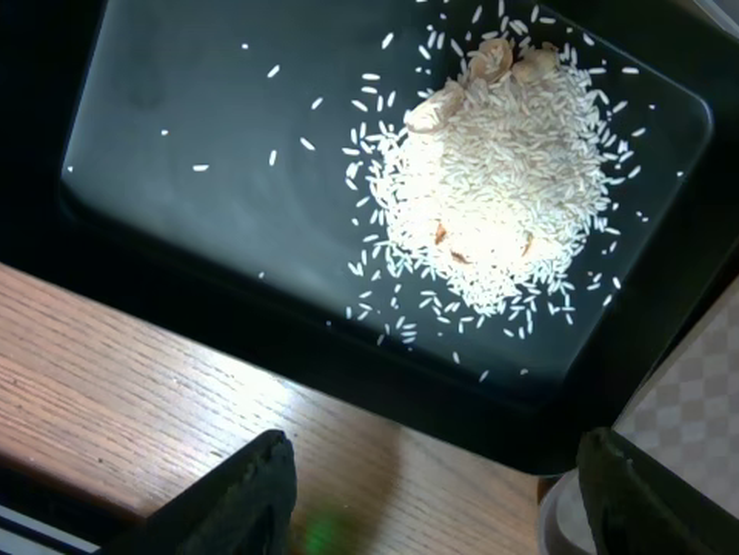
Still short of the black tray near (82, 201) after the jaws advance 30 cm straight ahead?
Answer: no
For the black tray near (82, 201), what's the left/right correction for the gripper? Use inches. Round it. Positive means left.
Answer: 6
